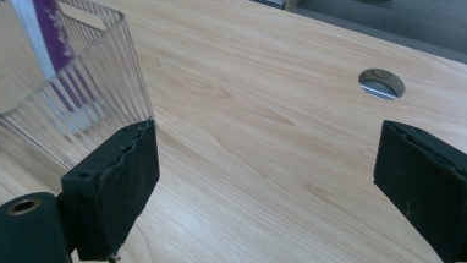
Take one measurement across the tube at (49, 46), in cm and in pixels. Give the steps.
Actual size ≈ 2.7 cm
Opposite edges: (35, 52), (68, 39)
Size in pixels = √((68 − 35)² + (52 − 39)²) = 35 px
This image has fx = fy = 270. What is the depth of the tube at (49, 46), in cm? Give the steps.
Distance from the camera = focal length × actual size / size in pixels = 270 × 2.7 / 35 = 20.8 cm
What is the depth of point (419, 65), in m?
0.318
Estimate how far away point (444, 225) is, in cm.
6.6
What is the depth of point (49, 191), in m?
0.220
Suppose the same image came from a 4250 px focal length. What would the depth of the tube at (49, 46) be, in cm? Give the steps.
Distance from the camera = focal length × actual size / size in pixels = 4250 × 2.7 / 35 = 327.9 cm
